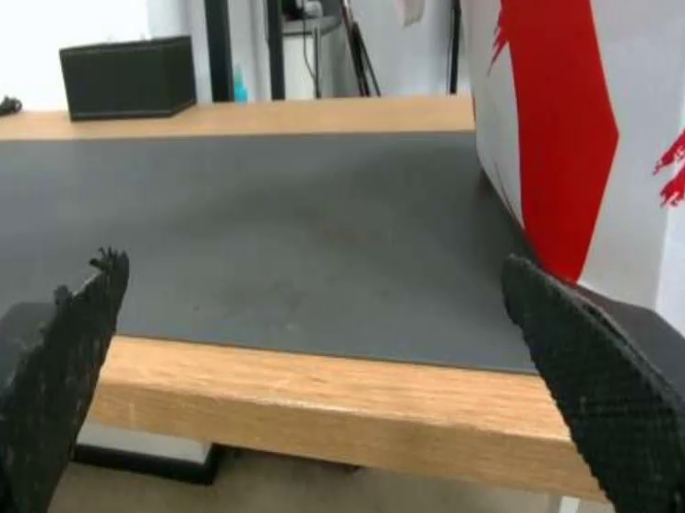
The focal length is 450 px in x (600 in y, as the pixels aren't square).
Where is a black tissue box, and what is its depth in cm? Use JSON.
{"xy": [129, 79], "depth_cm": 77.6}
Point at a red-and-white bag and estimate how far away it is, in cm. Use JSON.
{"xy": [594, 30], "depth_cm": 18.6}
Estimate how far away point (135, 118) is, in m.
0.802
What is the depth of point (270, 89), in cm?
165.8
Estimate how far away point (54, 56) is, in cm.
93.8
